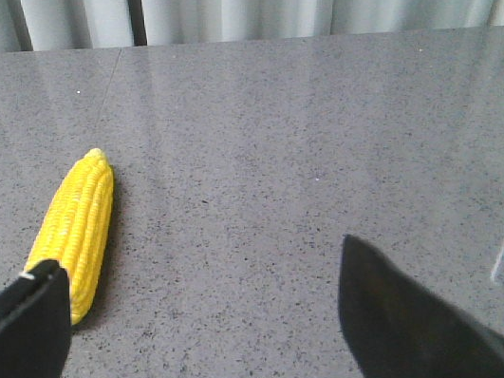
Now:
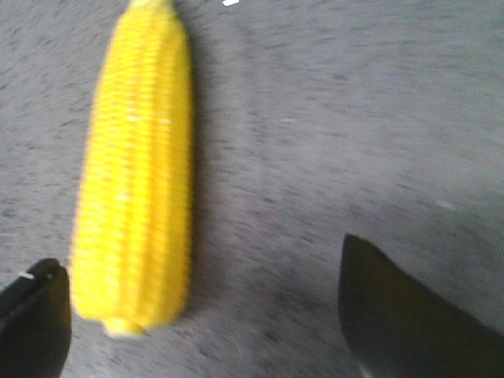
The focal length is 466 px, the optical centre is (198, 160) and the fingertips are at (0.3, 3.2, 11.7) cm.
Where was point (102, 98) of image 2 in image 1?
[56, 194]
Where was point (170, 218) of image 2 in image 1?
[90, 249]
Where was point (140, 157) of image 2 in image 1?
[77, 216]
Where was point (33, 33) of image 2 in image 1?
[12, 182]
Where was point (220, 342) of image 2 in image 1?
[112, 340]
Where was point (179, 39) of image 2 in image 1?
[110, 173]
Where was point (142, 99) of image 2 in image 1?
[83, 192]
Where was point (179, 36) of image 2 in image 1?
[110, 172]
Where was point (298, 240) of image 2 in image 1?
[171, 282]
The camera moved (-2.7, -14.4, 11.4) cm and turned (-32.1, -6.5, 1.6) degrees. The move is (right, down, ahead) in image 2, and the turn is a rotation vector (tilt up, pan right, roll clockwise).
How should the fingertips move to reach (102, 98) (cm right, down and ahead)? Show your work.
Same point in image 1: (56, 194)
Lens distortion: small
Without the rotation = (56, 194) rotated by (32.1, 6.5, -1.6) degrees = (97, -80)
Shift in y = -80 - 98 = -178 px
Pixels from centre = -80 - 160 = -240 px
Depth = (focal length * move down - pixels from centre * move ahead) / shift = (466 * (-14.4) - (-240) * 11.4) / (-178) = (-6710.4 - (-2736)) / (-178) = -3974.4 / (-178) = 22.3 cm
Right of the camera = (x - centre x) * depth / focal length = (102 - 198) * 22.3 / 466 = -4.6 cm
Down from the camera = (y - centre y) * depth / focal length = (98 - 160) * 22.3 / 466 = -3.0 cm
Offset = (right, down, depth) - fingertips = (-4.6, -3.0, 22.3) - (0.3, 3.2, 11.7) = (-4.9, -6.2, 10.6) cm
Between the fingers? no
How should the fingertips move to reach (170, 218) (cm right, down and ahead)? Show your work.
Same point in image 1: (90, 249)
Lens distortion: small
Without the rotation = (90, 249) rotated by (32.1, 6.5, -1.6) degrees = (140, -18)
Shift in y = -18 - 218 = -236 px
Pixels from centre = -18 - 160 = -178 px
Depth = (focal length * move down - pixels from centre * move ahead) / shift = (466 * (-14.4) - (-178) * 11.4) / (-236) = (-6710.4 - (-2029.2)) / (-236) = -4681.2 / (-236) = 19.8 cm
Right of the camera = (x - centre x) * depth / focal length = (170 - 198) * 19.8 / 466 = -1.2 cm
Down from the camera = (y - centre y) * depth / focal length = (218 - 160) * 19.8 / 466 = 2.5 cm
Offset = (right, down, depth) - fingertips = (-1.2, 2.5, 19.8) - (0.3, 3.2, 11.7) = (-1.5, -0.7, 8.1) cm
Between the fingers? no
